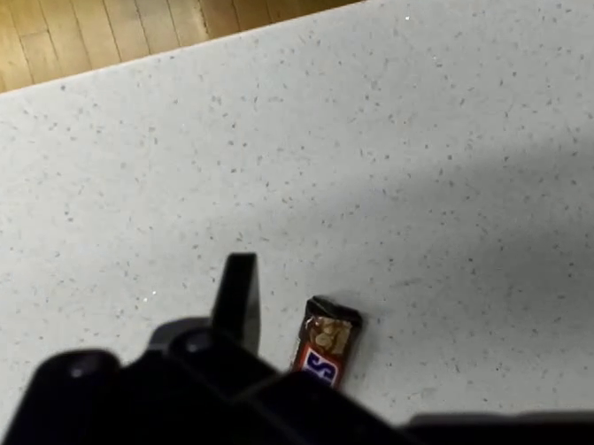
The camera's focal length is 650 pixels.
- Let me know whether point (x=449, y=63) is farther from the camera than 30 inches.
- No.
- How much farther than point (x=489, y=11) is point (x=118, y=295) from the camera (inches)? A rough figure will do.
- Around 2 inches.
- Work out how far point (x=489, y=11) is from point (x=200, y=345). (Unit: inches) A rough figure will do.
- Around 11 inches.
- How far does point (x=175, y=277) lie from the point of view of this shot (inches)? A rough figure will do.
- Around 15 inches.
- Which one is more distant from the lens: point (x=116, y=250) or point (x=200, y=345)?
- Point (x=116, y=250).
- Need depth of point (x=316, y=323) from the camera. (Unit: inches) A rough figure will do.
- Around 14 inches.
- What's the distance between point (x=449, y=63) and point (x=116, y=250) (inches)? A rough figure will do.
- Around 9 inches.
